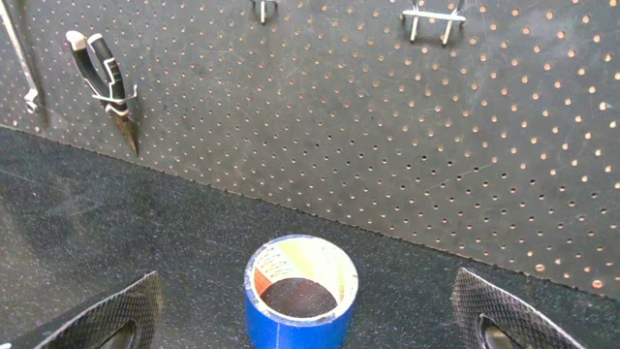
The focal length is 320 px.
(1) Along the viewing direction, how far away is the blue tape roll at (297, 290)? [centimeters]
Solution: 30cm.
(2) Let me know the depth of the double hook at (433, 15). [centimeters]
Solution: 28cm.
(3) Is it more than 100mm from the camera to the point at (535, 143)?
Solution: Yes.
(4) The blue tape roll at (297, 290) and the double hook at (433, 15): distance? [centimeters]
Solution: 28cm.
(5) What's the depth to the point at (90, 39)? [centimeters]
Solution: 35cm.
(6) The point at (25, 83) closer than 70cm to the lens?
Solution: Yes.
